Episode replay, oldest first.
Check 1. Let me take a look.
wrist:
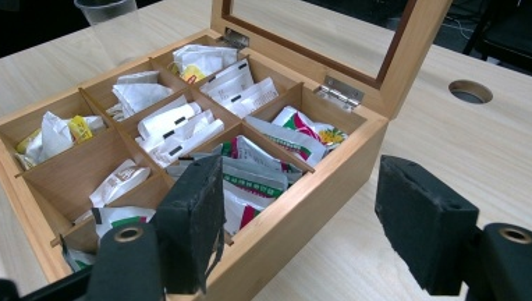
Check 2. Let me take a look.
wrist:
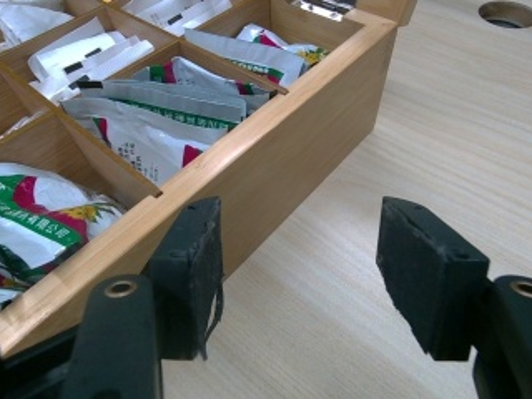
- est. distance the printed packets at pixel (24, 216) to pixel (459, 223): 0.203 meters
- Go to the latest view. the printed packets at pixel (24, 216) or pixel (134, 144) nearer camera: the printed packets at pixel (24, 216)
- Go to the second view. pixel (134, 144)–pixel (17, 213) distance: 0.055 meters
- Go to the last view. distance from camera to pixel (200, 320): 0.076 meters
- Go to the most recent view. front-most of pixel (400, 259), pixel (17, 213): pixel (400, 259)
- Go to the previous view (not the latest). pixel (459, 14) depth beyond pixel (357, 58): 1.638 meters
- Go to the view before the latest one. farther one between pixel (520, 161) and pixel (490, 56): pixel (490, 56)
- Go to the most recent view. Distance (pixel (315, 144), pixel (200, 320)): 0.126 meters
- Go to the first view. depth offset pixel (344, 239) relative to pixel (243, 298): 0.044 meters
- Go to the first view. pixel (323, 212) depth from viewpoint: 0.232 meters
